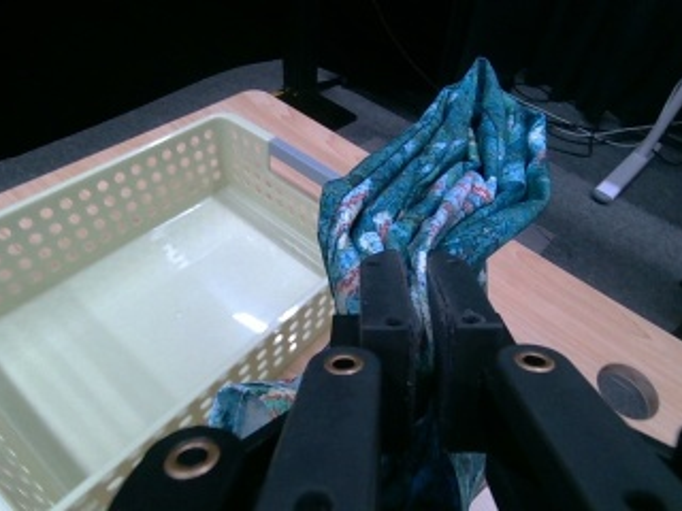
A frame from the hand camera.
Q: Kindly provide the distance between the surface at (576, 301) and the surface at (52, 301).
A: 454 mm
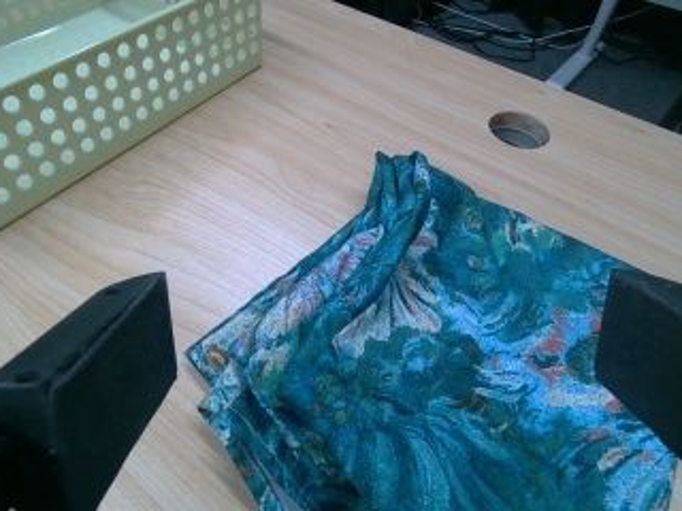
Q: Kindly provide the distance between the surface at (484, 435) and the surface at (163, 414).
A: 148 mm
